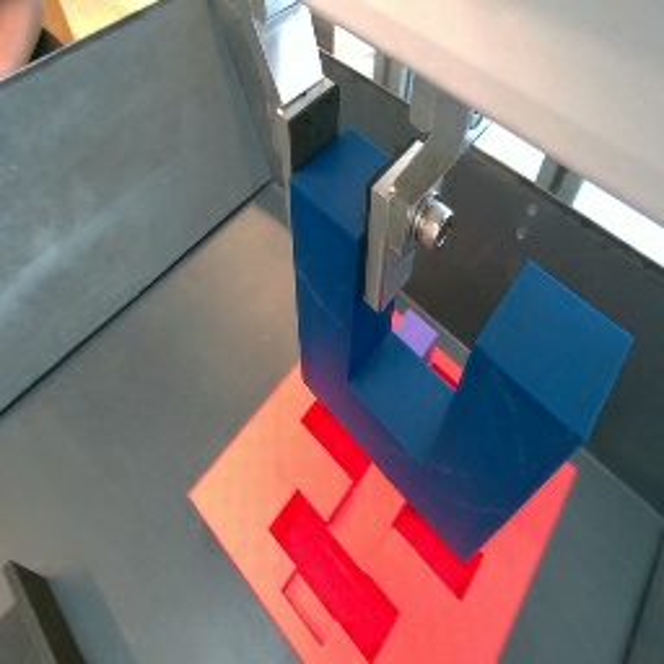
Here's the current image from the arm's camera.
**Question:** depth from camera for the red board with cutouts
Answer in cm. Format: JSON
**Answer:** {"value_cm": 34.6}

